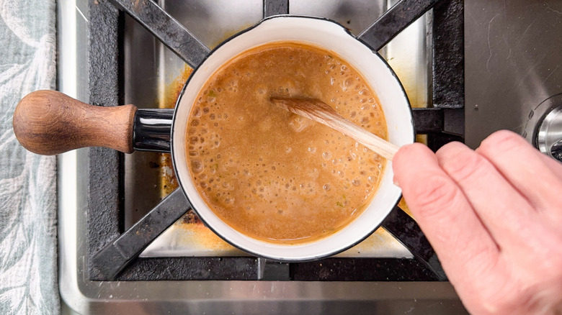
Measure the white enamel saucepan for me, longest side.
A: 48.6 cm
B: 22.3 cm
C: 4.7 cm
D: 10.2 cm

B

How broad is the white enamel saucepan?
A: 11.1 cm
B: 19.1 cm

A

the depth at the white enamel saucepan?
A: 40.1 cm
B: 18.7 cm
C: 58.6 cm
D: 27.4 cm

D

